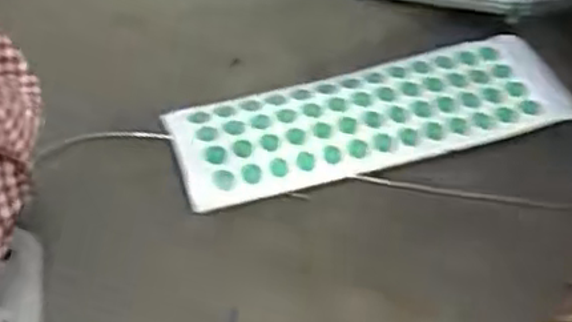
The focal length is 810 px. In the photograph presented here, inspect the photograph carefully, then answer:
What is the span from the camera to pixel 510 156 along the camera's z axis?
1.311 ft

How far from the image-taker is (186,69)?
0.420m

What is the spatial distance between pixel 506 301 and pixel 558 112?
0.104 meters

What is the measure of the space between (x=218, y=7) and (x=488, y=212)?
17.8cm

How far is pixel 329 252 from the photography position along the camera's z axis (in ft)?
1.181

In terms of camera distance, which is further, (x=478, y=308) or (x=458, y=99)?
(x=458, y=99)

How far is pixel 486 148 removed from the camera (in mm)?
399

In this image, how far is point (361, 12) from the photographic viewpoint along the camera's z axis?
18.84 inches

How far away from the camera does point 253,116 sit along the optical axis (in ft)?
1.261

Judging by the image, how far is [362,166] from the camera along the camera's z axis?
0.381 metres

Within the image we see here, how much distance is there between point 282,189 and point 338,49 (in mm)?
119

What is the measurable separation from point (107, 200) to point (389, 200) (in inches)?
5.02

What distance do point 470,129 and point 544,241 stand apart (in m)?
0.061

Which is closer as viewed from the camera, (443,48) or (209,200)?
(209,200)

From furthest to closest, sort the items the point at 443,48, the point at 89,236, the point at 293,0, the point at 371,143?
the point at 293,0, the point at 443,48, the point at 371,143, the point at 89,236

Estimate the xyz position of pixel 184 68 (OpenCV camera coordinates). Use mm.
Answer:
(-53, -48, 421)

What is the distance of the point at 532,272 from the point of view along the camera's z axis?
0.370 meters

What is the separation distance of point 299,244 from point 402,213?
0.166 feet

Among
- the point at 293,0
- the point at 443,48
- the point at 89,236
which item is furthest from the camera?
the point at 293,0

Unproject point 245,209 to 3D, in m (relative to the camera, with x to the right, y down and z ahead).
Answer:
(-0.018, 0.021, 0.366)

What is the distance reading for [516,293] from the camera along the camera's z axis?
0.361 meters

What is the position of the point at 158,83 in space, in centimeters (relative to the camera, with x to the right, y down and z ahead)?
(-6.6, -4.0, 41.7)

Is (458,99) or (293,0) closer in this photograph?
(458,99)
